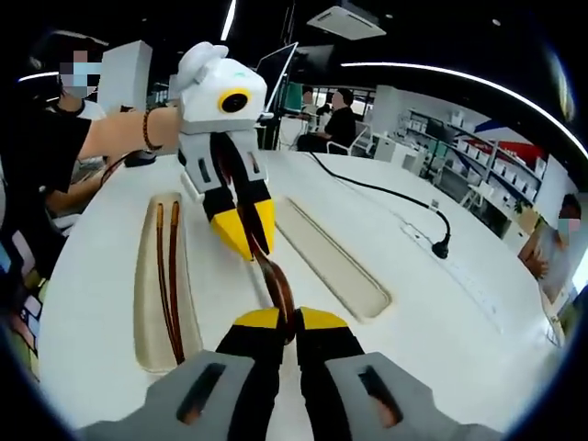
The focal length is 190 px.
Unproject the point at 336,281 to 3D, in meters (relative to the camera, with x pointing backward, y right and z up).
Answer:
(-0.199, 0.049, -0.067)

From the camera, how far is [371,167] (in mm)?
678

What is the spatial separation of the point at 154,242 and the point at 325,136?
83.30 inches

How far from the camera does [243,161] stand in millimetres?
178

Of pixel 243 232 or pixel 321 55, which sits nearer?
pixel 243 232

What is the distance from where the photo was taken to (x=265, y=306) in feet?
0.53

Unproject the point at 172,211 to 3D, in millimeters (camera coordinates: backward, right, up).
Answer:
(-240, -171, 12)

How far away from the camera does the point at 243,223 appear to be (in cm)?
17.3

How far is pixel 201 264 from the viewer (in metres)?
0.19

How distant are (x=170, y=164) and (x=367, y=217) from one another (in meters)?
0.46

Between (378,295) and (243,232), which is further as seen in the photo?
(378,295)

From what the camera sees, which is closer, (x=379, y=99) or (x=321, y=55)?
(x=321, y=55)

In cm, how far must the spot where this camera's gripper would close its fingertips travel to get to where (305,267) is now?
8.2

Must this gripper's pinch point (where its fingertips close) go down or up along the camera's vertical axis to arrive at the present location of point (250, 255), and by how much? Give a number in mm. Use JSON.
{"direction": "up", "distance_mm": 25}

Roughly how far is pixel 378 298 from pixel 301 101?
5.779ft

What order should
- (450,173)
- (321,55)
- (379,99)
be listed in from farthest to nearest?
(379,99), (450,173), (321,55)

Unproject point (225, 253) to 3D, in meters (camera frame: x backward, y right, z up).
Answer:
(-0.206, -0.074, -0.037)

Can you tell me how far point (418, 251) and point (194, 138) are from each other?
13.78 inches

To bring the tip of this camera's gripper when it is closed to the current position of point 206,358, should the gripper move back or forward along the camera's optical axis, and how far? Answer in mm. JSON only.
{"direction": "back", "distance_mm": 78}

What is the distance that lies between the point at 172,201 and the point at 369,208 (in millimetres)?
363

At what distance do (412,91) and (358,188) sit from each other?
551.8 cm

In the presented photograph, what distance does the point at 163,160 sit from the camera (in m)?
0.42

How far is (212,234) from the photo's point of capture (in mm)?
227

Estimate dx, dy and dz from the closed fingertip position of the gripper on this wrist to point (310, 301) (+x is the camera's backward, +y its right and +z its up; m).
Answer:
(-0.046, 0.008, -0.023)

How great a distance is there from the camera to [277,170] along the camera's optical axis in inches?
17.80

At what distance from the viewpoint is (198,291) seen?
158 millimetres

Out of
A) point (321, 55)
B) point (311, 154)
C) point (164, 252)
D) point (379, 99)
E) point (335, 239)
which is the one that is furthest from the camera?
point (379, 99)
